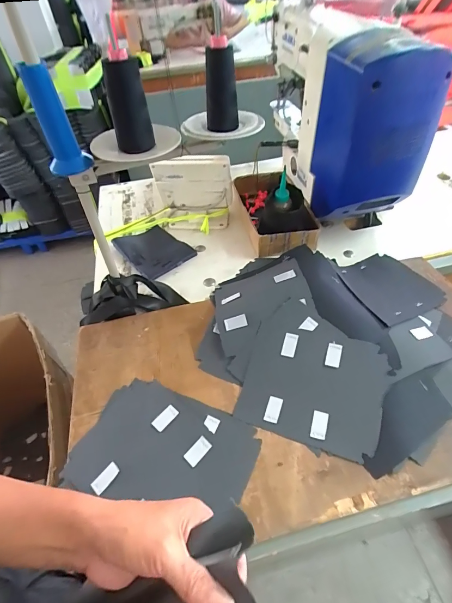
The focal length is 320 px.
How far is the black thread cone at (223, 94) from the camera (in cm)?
44.1
